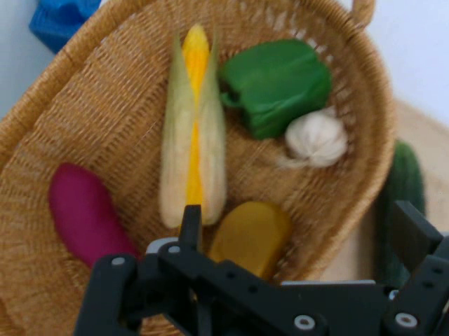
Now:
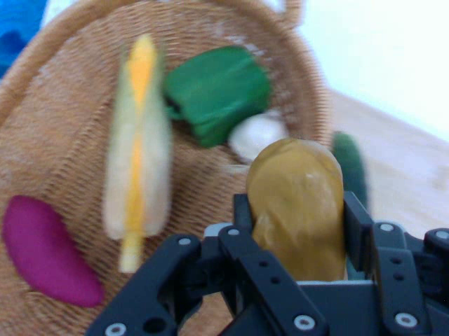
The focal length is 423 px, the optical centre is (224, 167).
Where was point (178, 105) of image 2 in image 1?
[235, 92]
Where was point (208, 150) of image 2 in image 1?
[259, 142]
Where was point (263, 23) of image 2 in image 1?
[332, 18]
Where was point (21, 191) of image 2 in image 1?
[69, 159]
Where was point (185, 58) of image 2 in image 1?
[243, 47]
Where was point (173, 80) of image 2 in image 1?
[234, 66]
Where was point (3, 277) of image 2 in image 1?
[43, 242]
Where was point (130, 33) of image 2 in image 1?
[191, 16]
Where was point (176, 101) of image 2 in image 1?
[233, 89]
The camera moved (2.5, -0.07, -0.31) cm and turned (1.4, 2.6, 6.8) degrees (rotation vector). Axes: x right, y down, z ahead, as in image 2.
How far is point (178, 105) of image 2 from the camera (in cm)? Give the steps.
Same point in image 1: (235, 92)
Lens distortion: small
Without the rotation = (235, 92) rotated by (-1.4, -2.6, -6.8) degrees = (208, 103)
Parallax in x = 208 − 178 = 30 px
Pixels from centre = 208 − 224 = -16 px
Depth = (focal length × move right − pixels from centre × move ahead) ÷ parallax = (423 × 2.5 − (-16) × (-0.31)) ÷ 30 = (1057.5 − 4.96) ÷ 30 = 1052.54 ÷ 30 = 35.1 cm
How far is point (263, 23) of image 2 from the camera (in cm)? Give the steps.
Same point in image 1: (332, 18)
Lens distortion: small
Without the rotation = (332, 18) rotated by (-1.4, -2.6, -6.8) degrees = (294, 20)
Parallax in x = 294 − 263 = 31 px
Pixels from centre = 294 − 224 = 70 px
Depth = (focal length × move right − pixels from centre × move ahead) ÷ parallax = (423 × 2.5 − 70 × (-0.31)) ÷ 31 = (1057.5 − (-21.7)) ÷ 31 = 1079.2 ÷ 31 = 34.8 cm
